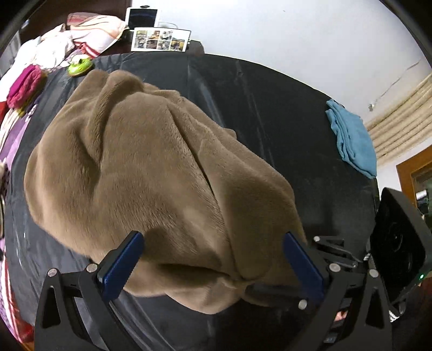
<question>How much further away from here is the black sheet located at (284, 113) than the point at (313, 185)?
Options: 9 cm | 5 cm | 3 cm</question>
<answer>5 cm</answer>
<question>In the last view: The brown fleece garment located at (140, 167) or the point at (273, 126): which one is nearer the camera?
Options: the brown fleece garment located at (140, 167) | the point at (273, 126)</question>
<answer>the brown fleece garment located at (140, 167)</answer>
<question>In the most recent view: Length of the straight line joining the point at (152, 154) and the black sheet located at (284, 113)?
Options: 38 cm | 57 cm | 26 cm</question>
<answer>38 cm</answer>
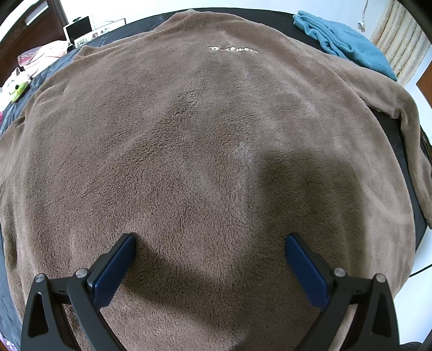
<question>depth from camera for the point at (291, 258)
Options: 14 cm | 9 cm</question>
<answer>9 cm</answer>
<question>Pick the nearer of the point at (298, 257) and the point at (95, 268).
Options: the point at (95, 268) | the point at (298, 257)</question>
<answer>the point at (95, 268)</answer>
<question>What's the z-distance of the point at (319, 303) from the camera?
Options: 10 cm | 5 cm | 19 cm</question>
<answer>5 cm</answer>
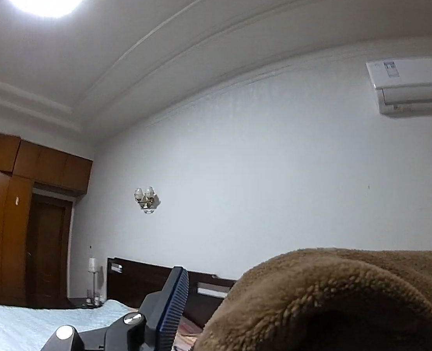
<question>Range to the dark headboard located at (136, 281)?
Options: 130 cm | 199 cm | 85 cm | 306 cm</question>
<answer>199 cm</answer>
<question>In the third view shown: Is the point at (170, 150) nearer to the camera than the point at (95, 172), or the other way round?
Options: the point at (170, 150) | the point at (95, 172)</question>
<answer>the point at (170, 150)</answer>
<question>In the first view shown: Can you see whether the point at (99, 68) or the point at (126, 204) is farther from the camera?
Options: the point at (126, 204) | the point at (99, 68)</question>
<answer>the point at (99, 68)</answer>
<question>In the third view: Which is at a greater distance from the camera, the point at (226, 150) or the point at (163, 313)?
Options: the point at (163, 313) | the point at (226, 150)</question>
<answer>the point at (226, 150)</answer>
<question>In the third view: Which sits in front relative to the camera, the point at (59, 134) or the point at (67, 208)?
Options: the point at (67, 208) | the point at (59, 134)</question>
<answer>the point at (59, 134)</answer>
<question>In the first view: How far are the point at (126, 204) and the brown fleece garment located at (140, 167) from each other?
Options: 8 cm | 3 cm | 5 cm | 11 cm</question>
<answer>3 cm</answer>
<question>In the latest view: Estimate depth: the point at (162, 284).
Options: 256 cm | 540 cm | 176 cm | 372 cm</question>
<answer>176 cm</answer>
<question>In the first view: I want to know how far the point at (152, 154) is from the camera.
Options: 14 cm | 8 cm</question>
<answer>14 cm</answer>
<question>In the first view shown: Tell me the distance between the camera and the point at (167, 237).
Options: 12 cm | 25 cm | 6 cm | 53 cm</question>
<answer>12 cm</answer>
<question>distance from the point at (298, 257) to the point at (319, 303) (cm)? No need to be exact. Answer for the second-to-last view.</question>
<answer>3 cm</answer>
